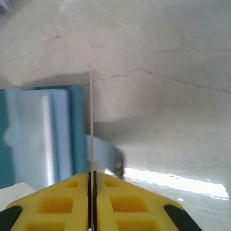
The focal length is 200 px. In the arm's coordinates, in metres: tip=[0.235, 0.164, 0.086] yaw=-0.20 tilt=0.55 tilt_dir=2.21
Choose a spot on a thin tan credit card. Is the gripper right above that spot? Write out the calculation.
Thin tan credit card: at (91, 117)
Where the gripper would land: (133, 139)
Gap right in the image ≈ -0.038 m
Gap up in the image ≈ 0.017 m
Image right, in the arm's axes = (cos(yaw), sin(yaw)) = (cos(-0.20), sin(-0.20)) = (0.980, -0.199)
Image up, in the arm's axes = (-sin(yaw), cos(yaw)) = (0.199, 0.980)
Move = gap right × image right + gap up × image up = -0.038 × (0.980, -0.199) + 0.017 × (0.199, 0.980) = (-0.034, 0.024) m
Goal = tip + move = (0.235, 0.164) + (-0.034, 0.024) = (0.201, 0.188) m
Distance to move = √((-0.034)² + 0.024²) = 0.042 m
Lined up (within 0.02 m)? 0.042 ≥ 0.02, so no
